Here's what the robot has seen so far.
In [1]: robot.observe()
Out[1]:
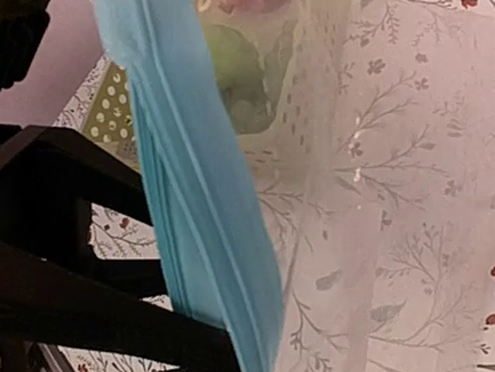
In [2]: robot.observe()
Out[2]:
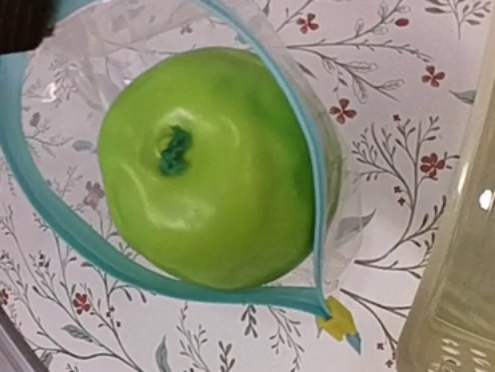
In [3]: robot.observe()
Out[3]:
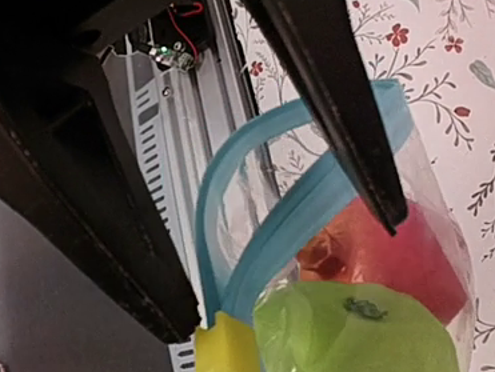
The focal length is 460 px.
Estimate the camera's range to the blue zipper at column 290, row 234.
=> 9.9 cm.
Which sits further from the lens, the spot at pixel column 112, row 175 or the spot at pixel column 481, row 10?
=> The spot at pixel column 481, row 10.
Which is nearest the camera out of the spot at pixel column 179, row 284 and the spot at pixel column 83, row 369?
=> The spot at pixel column 179, row 284.
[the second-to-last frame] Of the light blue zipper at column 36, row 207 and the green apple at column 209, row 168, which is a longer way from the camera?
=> The light blue zipper.
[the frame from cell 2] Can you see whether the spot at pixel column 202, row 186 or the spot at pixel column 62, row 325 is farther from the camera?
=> The spot at pixel column 62, row 325.
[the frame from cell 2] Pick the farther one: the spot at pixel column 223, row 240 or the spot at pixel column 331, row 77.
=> The spot at pixel column 331, row 77.
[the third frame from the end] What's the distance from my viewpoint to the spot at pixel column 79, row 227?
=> 14.6 cm.
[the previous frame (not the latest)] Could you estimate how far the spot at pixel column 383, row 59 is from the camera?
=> 24.3 cm.
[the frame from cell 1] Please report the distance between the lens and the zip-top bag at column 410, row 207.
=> 29.8 cm.
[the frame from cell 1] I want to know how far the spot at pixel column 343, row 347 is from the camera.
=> 28.1 cm.
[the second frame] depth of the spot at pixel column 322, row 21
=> 26.2 cm.
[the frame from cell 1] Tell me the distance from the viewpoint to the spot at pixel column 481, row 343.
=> 23.7 cm.
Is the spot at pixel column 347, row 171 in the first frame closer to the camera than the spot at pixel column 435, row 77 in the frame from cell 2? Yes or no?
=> No.
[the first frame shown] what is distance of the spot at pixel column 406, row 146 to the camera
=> 31.7 cm.
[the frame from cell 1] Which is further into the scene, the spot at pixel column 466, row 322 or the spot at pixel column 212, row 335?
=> The spot at pixel column 466, row 322.
